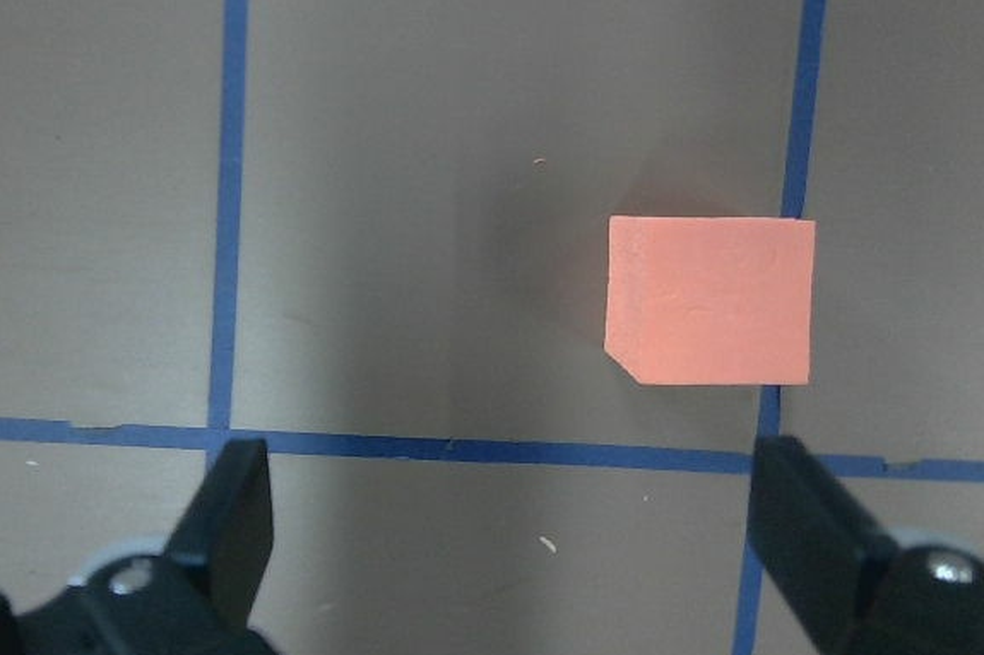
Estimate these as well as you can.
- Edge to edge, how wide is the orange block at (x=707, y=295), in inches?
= 3.0
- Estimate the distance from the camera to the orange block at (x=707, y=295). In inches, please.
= 11.3
